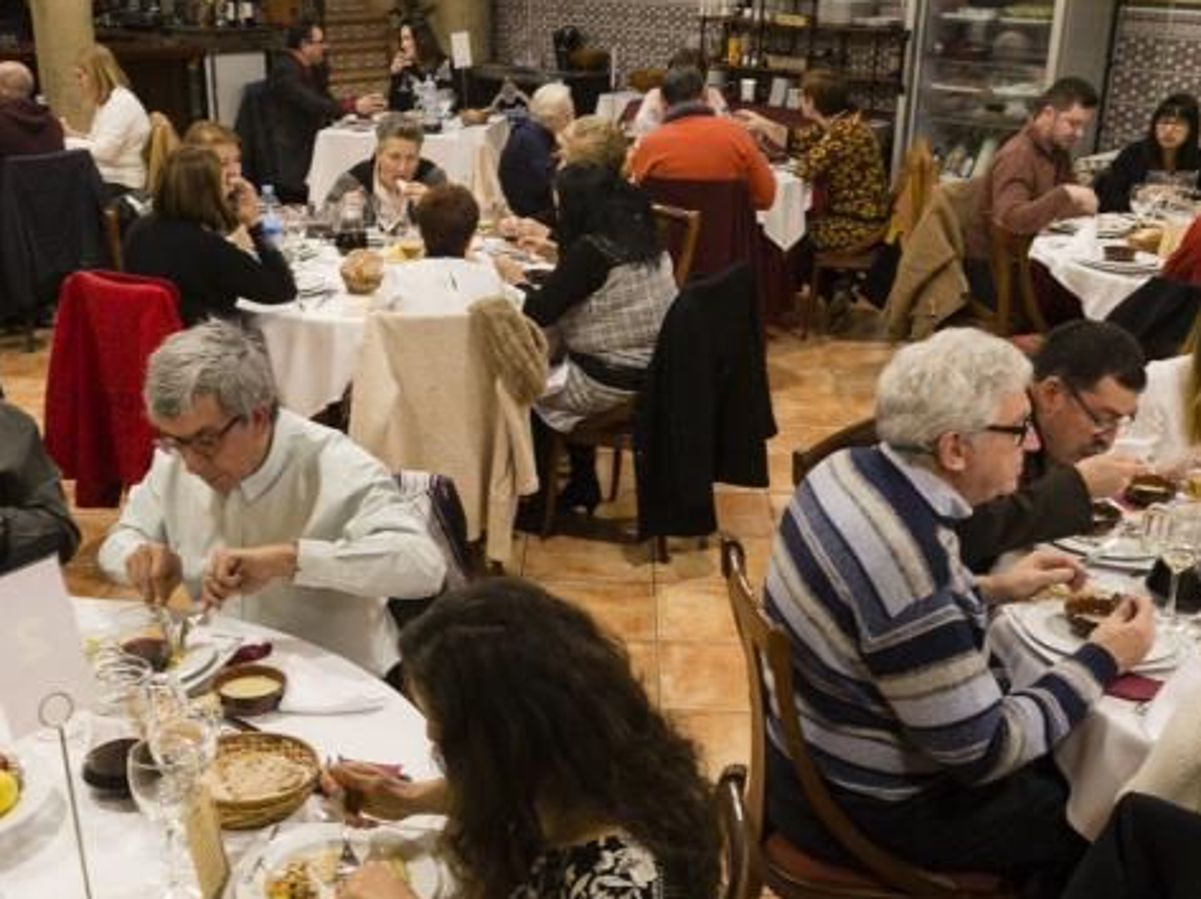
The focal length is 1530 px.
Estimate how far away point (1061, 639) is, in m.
2.631
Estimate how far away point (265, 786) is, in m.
2.078
